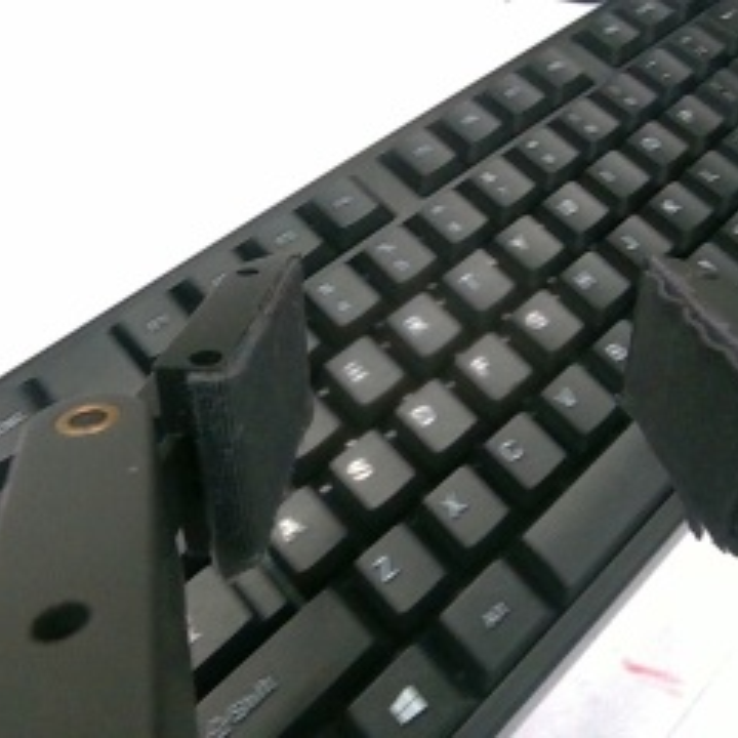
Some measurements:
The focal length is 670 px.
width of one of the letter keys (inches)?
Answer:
0.6 inches
